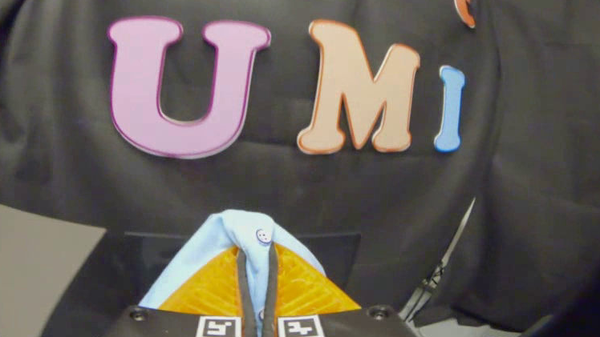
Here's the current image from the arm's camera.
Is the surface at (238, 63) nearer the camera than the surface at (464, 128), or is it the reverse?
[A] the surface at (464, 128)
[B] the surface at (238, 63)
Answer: B
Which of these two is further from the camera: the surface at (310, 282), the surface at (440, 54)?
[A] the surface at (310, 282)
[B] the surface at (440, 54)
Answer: B
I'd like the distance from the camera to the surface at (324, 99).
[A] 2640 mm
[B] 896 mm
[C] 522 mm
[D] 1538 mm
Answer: C
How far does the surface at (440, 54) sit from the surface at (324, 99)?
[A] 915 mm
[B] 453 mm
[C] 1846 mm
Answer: B
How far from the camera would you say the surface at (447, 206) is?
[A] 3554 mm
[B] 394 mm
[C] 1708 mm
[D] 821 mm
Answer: D
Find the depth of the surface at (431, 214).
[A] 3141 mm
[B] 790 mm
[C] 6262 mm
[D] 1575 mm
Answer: B
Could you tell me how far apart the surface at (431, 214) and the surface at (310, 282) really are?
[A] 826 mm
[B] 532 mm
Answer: A
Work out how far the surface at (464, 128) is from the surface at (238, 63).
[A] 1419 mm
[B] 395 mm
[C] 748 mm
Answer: C
